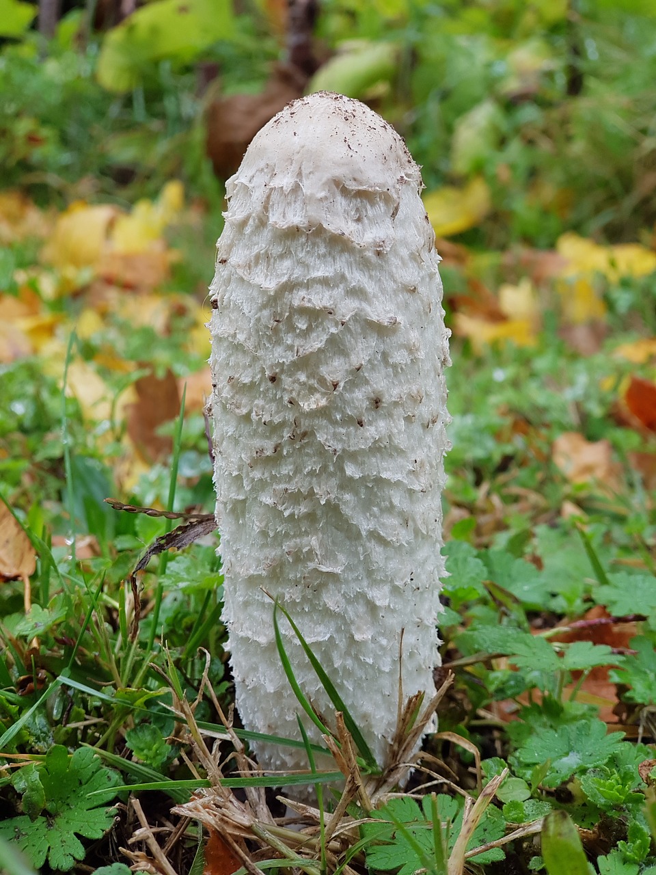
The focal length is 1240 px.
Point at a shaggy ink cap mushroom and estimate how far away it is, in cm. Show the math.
Pixel: (331, 418)
Edge pixels: (305, 764), (326, 97)
Apparent size = sqrt((326 - 305)**2 + (764 - 97)**2) = 667 px
Real size ~ 11.7 cm
Depth = focal length * real size / apparent size = 1240 * 11.7 / 667 = 21.8 cm
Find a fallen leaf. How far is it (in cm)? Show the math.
Pixel: (598, 674)
Edge pixels: (597, 605), (600, 718)
Apparent size = sqrt((600 - 597)**2 + (718 - 605)**2) = 113 px
Real size ~ 2.5 cm
Depth = focal length * real size / apparent size = 1240 * 2.5 / 113 = 27.4 cm
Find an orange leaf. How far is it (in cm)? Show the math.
Pixel: (153, 414)
Edge pixels: (147, 460), (158, 377)
Apparent size = sqrt((158 - 147)**2 + (460 - 377)**2) = 84 px
Real size ~ 2.4 cm
Depth = focal length * real size / apparent size = 1240 * 2.4 / 84 = 35.4 cm
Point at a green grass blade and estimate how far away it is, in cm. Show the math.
Pixel: (168, 522)
Edge pixels: (149, 651), (184, 388)
Apparent size = sqrt((184 - 149)**2 + (651 - 388)**2) = 265 px
Real size ~ 5.4 cm
Depth = focal length * real size / apparent size = 1240 * 5.4 / 265 = 25.3 cm
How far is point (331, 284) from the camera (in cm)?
20.7
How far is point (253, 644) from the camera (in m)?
0.23
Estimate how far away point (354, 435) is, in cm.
21.4
